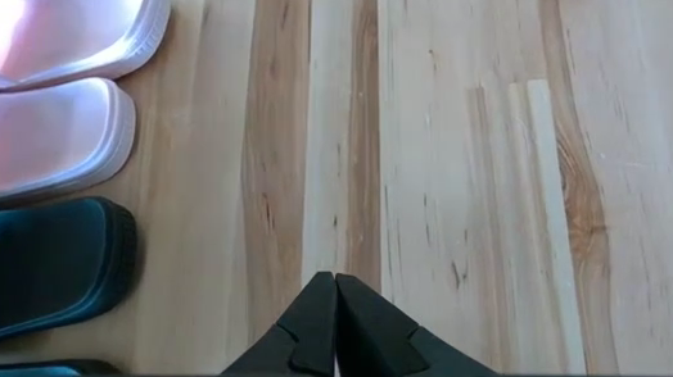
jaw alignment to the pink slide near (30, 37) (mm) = left: 233, up: 82
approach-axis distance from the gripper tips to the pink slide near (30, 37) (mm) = 268
